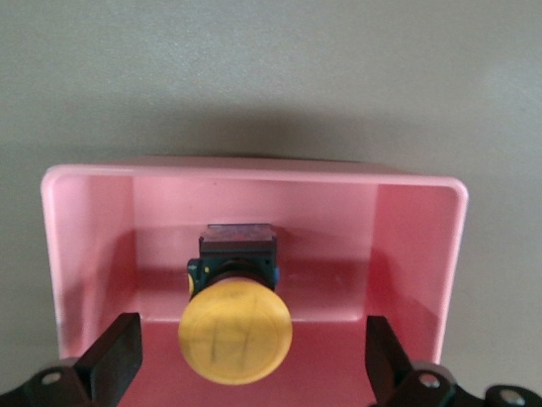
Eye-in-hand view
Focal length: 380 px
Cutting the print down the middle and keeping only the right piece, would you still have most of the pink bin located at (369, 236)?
Yes.

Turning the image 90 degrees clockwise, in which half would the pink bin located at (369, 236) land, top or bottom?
Bottom.

